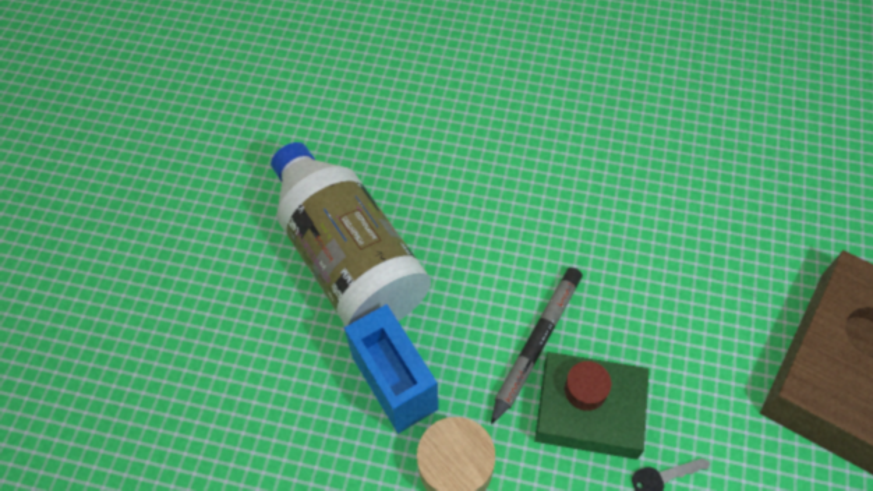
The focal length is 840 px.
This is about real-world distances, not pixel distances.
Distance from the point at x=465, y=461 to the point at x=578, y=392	8.2 centimeters
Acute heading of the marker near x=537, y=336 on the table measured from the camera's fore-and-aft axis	32°
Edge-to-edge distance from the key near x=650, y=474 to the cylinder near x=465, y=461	8.8 centimeters
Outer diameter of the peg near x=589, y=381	2.8 centimeters
